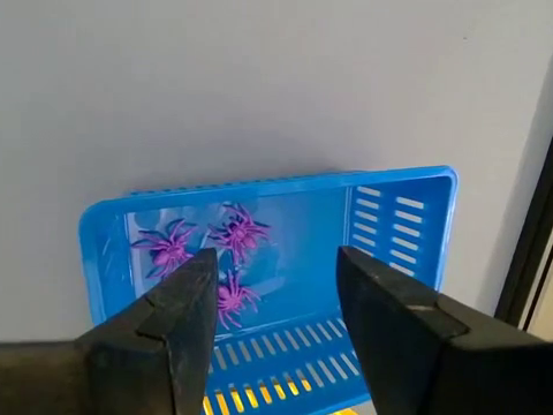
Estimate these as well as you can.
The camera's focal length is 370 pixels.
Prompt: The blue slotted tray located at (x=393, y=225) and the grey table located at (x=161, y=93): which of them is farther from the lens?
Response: blue slotted tray

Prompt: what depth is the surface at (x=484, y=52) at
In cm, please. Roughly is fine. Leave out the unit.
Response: 23

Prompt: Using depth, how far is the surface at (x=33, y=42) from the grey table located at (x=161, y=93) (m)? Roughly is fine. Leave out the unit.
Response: 0.05

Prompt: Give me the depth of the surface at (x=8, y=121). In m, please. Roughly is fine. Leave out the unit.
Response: 0.14

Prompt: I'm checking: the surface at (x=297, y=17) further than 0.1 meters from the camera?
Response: yes

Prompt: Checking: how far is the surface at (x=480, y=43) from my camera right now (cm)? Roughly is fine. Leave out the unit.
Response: 23

